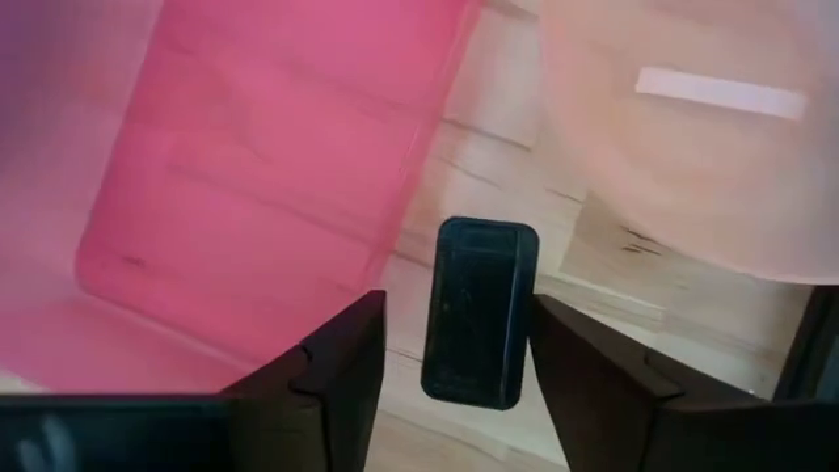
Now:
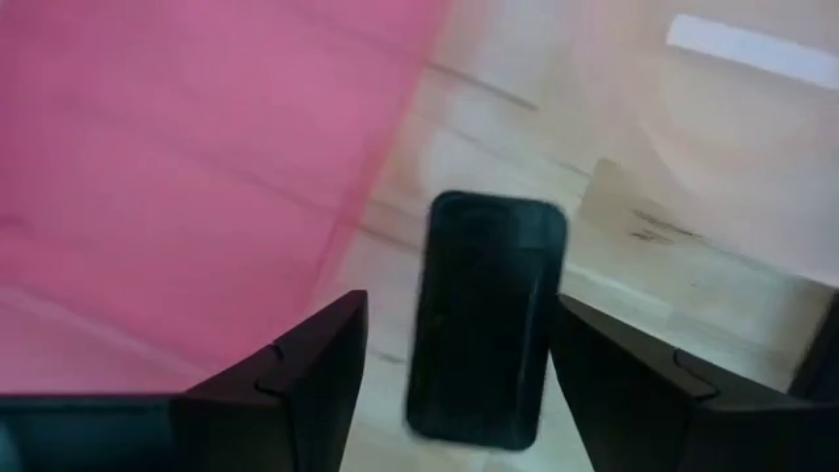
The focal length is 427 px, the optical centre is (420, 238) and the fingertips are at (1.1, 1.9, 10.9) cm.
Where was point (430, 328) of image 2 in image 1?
[439, 314]
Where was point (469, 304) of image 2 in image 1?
[466, 297]
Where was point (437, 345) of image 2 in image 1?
[442, 326]
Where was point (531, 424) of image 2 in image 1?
[515, 388]
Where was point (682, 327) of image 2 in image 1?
[675, 327]
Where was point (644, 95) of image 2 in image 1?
[621, 134]
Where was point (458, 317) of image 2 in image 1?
[458, 312]
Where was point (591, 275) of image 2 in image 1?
[586, 284]
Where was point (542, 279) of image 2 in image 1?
[519, 281]
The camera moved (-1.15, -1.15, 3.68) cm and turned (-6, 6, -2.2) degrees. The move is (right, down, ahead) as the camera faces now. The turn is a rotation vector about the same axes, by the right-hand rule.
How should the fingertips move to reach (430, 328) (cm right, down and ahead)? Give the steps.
Same point in image 1: (439, 314)
Lens distortion: small
Corrected for the turn = (439, 314) rotated by (6, -6, 2.2) degrees = (392, 268)
Disparity in y = 268 - 328 = -60 px
Pixels from centre = 268 - 238 = 30 px
Depth = (focal length * move down - pixels from centre * move ahead) / disparity = (427 * (-1.15) - 30 * 3.68) / (-60) = (-491.05 - 110.4) / (-60) = -601.45 / (-60) = 10.0 cm
Right of the camera = (x - centre x) * depth / focal length = (430 - 420) * 10.0 / 427 = 0.2 cm
Down from the camera = (y - centre y) * depth / focal length = (328 - 238) * 10.0 / 427 = 2.1 cm
Offset = (right, down, depth) - fingertips = (0.2, 2.1, 10.0) - (1.1, 1.9, 10.9) = (-0.9, 0.2, -0.9) cm
Between the fingers? yes
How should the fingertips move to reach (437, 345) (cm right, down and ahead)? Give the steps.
Same point in image 1: (442, 326)
Lens distortion: small
Corrected for the turn = (442, 326) rotated by (6, -6, 2.2) degrees = (395, 280)
Disparity in y = 280 - 345 = -65 px
Pixels from centre = 280 - 238 = 42 px
Depth = (focal length * move down - pixels from centre * move ahead) / disparity = (427 * (-1.15) - 42 * 3.68) / (-65) = (-491.05 - 154.56) / (-65) = -645.61 / (-65) = 9.9 cm
Right of the camera = (x - centre x) * depth / focal length = (437 - 420) * 9.9 / 427 = 0.4 cm
Down from the camera = (y - centre y) * depth / focal length = (345 - 238) * 9.9 / 427 = 2.5 cm
Offset = (right, down, depth) - fingertips = (0.4, 2.5, 9.9) - (1.1, 1.9, 10.9) = (-0.7, 0.6, -1.0) cm
Between the fingers? yes
